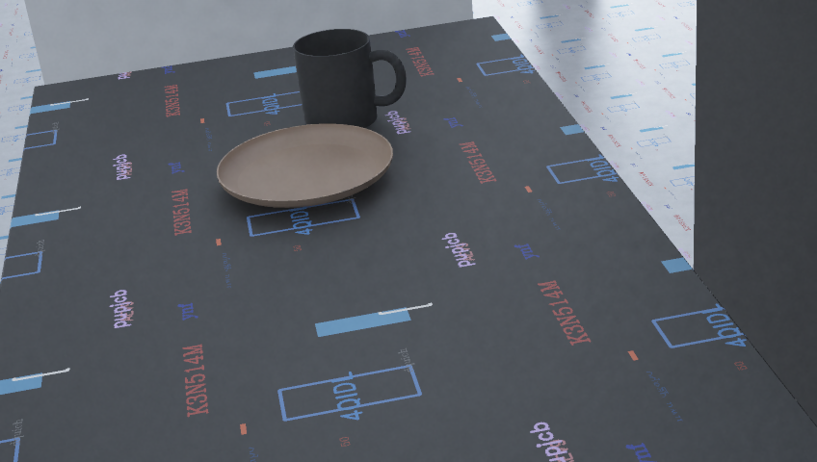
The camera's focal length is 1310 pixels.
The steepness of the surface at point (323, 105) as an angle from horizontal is 89°.
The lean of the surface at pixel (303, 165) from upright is 90°.
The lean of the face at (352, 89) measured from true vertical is 1°.
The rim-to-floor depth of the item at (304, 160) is 0.5 inches.
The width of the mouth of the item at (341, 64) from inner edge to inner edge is 2.8 inches.
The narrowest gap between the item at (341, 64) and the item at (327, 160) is 0.5 inches.
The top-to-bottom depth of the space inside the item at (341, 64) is 2.9 inches.
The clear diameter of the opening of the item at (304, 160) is 6.1 inches.
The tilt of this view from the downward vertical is 62°.
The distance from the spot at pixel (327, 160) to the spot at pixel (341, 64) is 3.7 inches.
